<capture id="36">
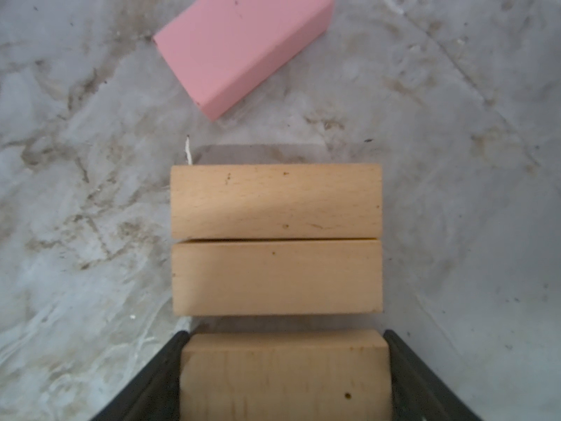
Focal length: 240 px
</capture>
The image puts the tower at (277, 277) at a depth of 83 millimetres.
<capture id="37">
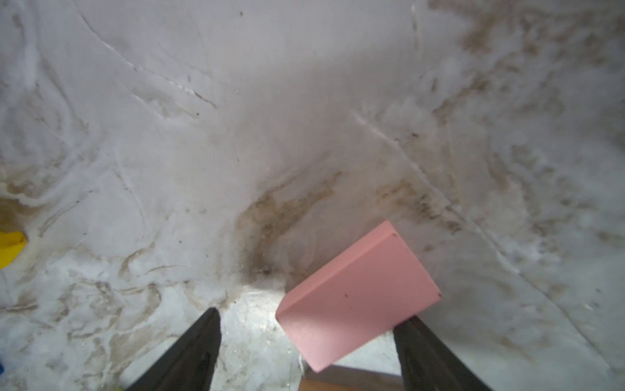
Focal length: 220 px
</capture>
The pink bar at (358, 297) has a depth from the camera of 85 millimetres.
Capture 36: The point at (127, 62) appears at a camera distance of 99 millimetres.
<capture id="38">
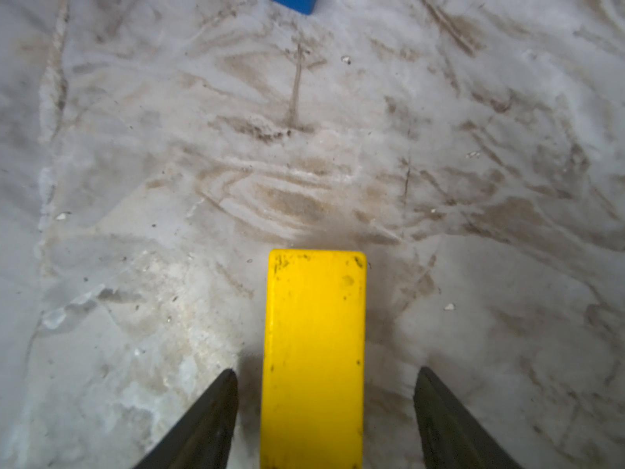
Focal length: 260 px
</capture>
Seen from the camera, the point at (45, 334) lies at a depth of 105 millimetres.
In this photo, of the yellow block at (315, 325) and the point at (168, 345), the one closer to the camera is the yellow block at (315, 325).
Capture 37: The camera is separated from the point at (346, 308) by 86 millimetres.
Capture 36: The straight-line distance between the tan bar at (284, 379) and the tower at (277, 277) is 34 millimetres.
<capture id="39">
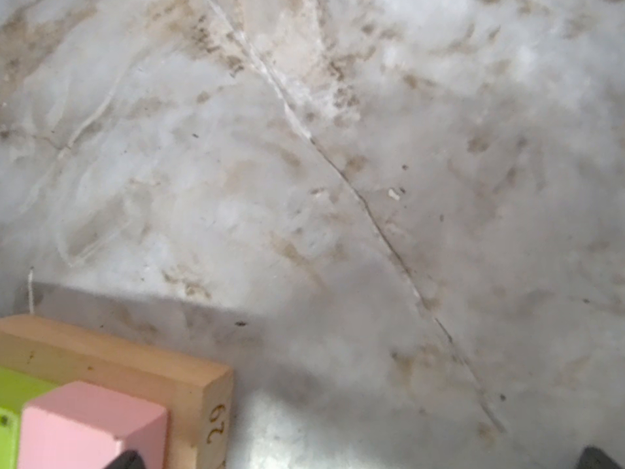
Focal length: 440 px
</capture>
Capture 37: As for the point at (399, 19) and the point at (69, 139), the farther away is the point at (69, 139).
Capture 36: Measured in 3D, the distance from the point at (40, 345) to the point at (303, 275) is 116 millimetres.
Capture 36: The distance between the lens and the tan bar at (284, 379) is 83 millimetres.
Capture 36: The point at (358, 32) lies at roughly 95 millimetres from the camera.
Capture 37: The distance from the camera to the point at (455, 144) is 84 millimetres.
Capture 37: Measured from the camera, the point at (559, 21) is 73 millimetres away.
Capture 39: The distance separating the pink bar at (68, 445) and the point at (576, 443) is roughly 113 millimetres.
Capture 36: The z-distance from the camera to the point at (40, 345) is 103 millimetres.
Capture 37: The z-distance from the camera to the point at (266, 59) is 94 millimetres.
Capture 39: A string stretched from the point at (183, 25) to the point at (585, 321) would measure 125 millimetres.
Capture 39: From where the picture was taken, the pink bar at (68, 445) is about 107 millimetres away.
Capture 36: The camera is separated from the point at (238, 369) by 84 millimetres.
